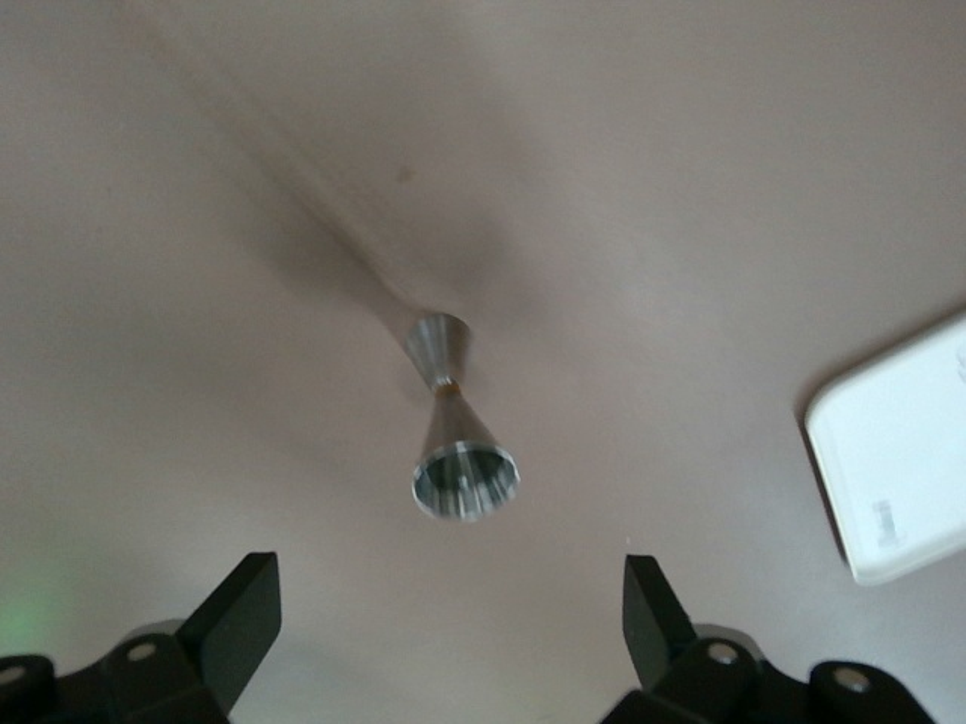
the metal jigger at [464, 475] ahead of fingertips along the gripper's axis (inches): 4.4
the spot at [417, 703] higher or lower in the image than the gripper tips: lower
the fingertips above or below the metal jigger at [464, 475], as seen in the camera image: below
